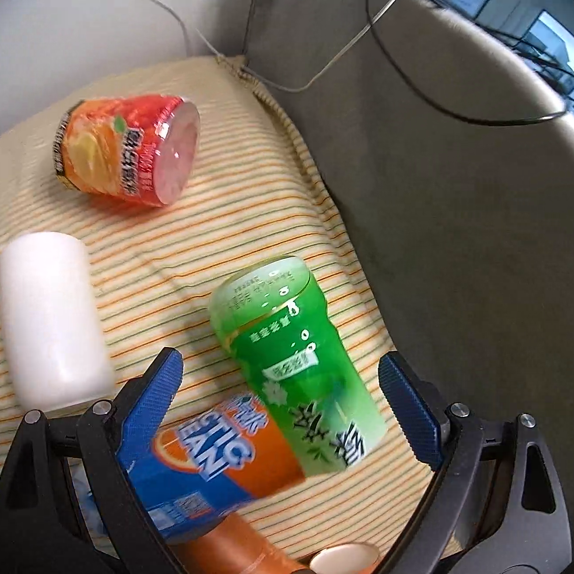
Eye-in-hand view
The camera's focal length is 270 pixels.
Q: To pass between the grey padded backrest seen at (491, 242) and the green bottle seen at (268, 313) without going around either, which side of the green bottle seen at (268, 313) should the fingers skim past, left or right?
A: right
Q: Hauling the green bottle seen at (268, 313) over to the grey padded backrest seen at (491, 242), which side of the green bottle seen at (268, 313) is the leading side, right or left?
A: right
